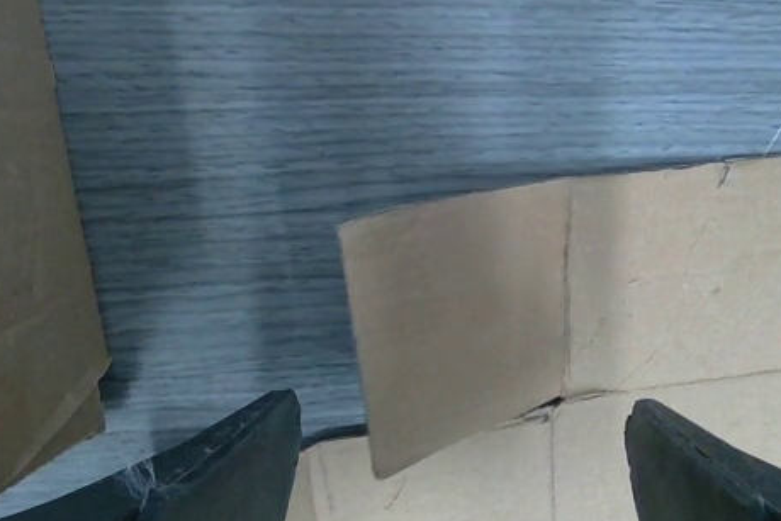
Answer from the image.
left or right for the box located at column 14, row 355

left

